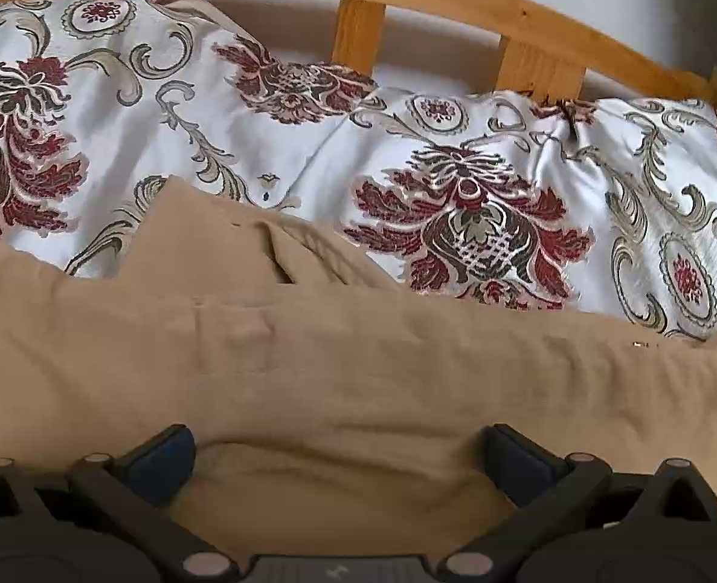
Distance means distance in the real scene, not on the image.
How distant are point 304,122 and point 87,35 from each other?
0.20 meters

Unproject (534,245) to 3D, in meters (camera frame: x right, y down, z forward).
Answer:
(0.113, -0.031, 0.274)

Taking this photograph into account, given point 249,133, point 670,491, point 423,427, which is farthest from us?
point 249,133

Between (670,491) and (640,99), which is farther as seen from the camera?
(640,99)

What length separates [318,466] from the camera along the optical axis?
0.13 m

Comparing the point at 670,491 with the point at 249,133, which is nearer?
the point at 670,491

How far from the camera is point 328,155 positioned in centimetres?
30.8

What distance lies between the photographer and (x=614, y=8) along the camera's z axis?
0.48 meters

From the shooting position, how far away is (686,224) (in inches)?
13.07

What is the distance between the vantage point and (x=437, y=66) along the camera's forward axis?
481mm

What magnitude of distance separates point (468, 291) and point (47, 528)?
0.23 m

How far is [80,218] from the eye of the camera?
0.704 feet

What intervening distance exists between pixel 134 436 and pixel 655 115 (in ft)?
1.89

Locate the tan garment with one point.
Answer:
(365,366)

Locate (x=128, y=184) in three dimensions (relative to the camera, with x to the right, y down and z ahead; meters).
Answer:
(-0.136, -0.066, 0.240)

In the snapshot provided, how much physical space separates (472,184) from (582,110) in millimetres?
254

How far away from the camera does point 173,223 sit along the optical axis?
0.19 m

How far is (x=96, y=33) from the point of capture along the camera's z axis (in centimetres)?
27.8
